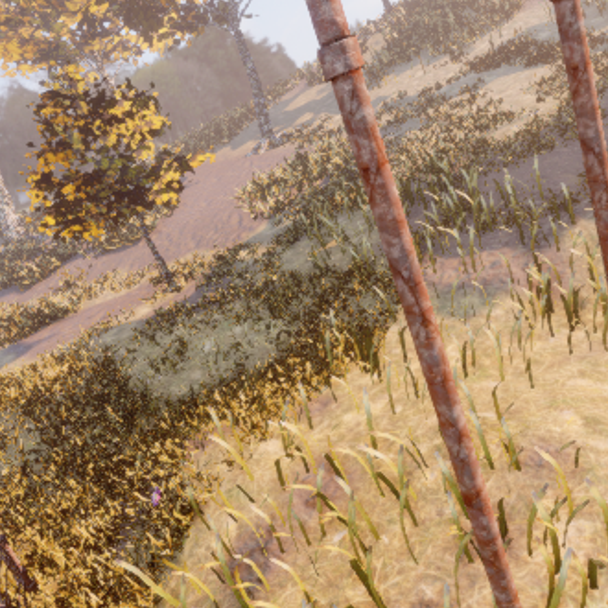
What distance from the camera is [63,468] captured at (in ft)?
41.5

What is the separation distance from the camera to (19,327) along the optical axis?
22.9 metres

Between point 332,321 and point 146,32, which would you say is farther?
point 146,32

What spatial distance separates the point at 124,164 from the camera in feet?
63.7

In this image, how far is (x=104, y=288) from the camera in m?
25.4

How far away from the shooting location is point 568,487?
21.0ft

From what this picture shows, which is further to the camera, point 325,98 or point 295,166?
point 325,98

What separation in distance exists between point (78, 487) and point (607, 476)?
1030 cm

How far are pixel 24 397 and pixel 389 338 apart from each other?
387 inches

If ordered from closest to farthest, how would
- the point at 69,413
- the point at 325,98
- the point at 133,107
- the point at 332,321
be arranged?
1. the point at 332,321
2. the point at 69,413
3. the point at 133,107
4. the point at 325,98

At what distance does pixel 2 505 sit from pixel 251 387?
20.2 feet

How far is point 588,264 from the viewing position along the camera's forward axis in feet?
38.8

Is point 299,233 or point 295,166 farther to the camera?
point 295,166

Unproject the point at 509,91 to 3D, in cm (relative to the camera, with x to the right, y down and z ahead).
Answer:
(817, -845, 2361)

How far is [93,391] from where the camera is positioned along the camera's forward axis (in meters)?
14.7

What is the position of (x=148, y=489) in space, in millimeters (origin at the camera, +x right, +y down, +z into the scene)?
(-2906, 3463, 10943)

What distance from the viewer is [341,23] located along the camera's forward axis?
274cm

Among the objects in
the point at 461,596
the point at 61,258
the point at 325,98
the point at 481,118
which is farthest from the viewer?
the point at 325,98

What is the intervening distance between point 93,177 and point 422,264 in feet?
33.7

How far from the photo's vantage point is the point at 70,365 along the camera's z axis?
16.3 meters

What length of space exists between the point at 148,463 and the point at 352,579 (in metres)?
5.42

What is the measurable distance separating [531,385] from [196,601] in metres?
5.90

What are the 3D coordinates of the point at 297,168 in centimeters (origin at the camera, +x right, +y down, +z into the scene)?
(-29, -601, 2639)
